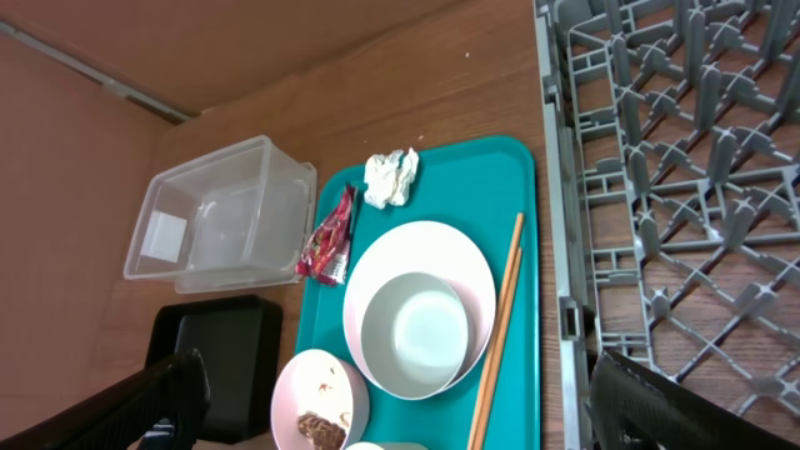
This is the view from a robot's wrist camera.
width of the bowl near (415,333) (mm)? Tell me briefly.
109 millimeters, roughly.
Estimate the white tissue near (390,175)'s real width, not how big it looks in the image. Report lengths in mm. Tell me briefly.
It's about 63 millimeters across.
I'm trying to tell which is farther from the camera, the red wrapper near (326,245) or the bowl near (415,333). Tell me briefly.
I'd go with the red wrapper.
